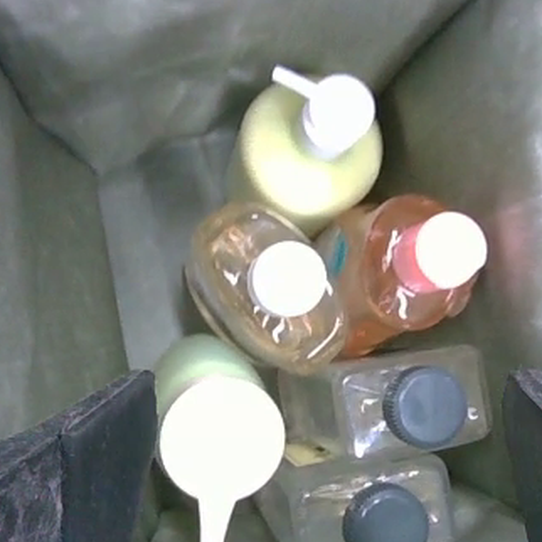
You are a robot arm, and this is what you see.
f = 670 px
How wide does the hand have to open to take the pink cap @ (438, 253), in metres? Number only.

0.041

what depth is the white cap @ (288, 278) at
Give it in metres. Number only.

0.272

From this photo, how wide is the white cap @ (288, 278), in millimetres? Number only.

32

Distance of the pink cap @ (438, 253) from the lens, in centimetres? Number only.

26.8

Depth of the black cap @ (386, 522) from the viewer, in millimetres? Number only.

277

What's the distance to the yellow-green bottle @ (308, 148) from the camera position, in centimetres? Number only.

32.3

